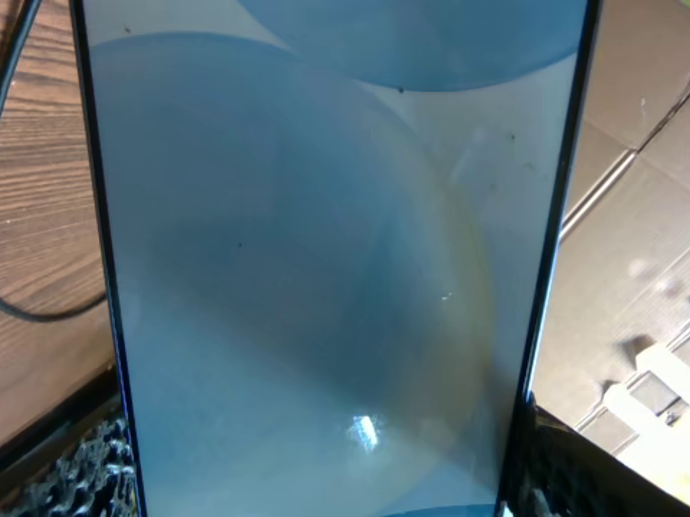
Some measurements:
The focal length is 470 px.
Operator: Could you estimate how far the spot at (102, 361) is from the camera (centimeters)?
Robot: 46.1
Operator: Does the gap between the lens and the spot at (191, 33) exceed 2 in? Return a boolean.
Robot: True
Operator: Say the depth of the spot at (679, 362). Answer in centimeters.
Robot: 92.7
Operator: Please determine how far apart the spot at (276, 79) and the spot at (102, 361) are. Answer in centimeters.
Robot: 48.0
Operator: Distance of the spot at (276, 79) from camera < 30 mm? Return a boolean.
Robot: False
